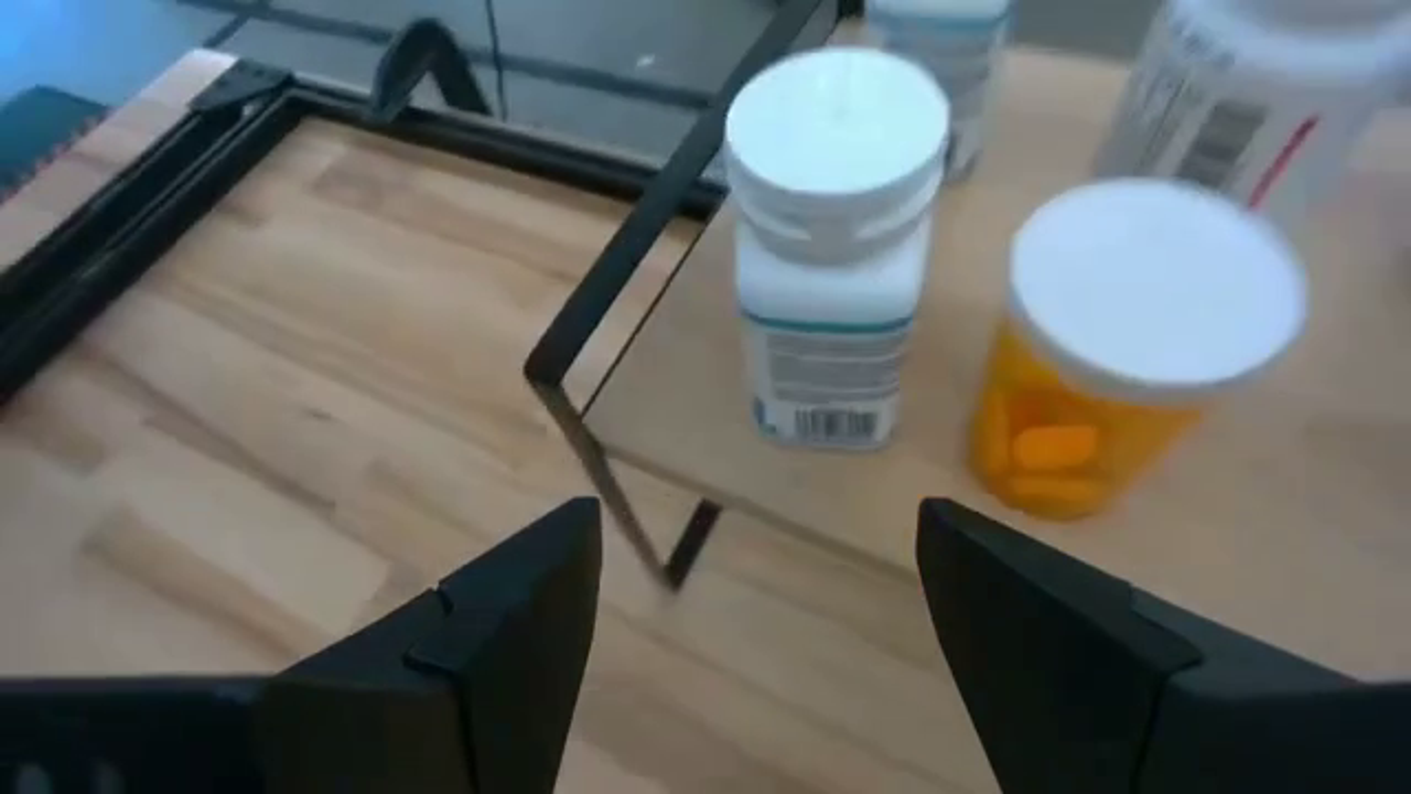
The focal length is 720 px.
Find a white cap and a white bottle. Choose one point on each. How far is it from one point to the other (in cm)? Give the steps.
White cap: pixel (1158, 290), depth ≈ 12.0 cm
White bottle: pixel (841, 117), depth ≈ 12.6 cm
Offset in the image plane ≈ 6.1 cm
Depth offset = 12.6 − 12.0 = 0.6 cm
Straight-line distance = √(offset in the image plane² + depth offset²) = √(6.1² + 0.6²) = 6.1 cm
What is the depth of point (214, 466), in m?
0.399
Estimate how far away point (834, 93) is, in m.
0.129
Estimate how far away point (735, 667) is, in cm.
30.4
